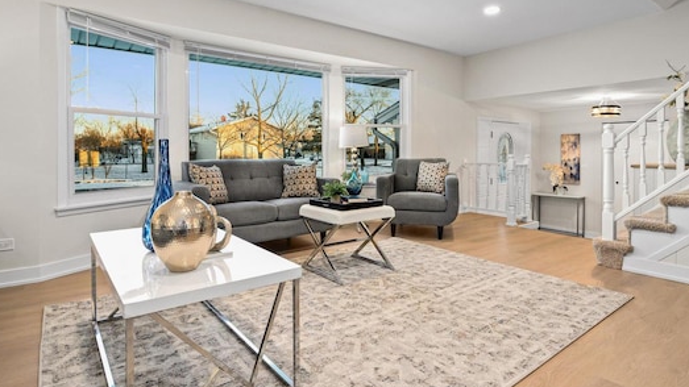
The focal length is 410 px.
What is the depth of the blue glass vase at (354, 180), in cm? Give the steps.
Opposite edges: (354, 167), (354, 197)
Physical span ≈ 25.8 cm
Span in pixels = 197 − 167 = 30 px
Depth = focal length × physical span ÷ span in pixels = 410 × 25.8 ÷ 30 = 352.6 cm
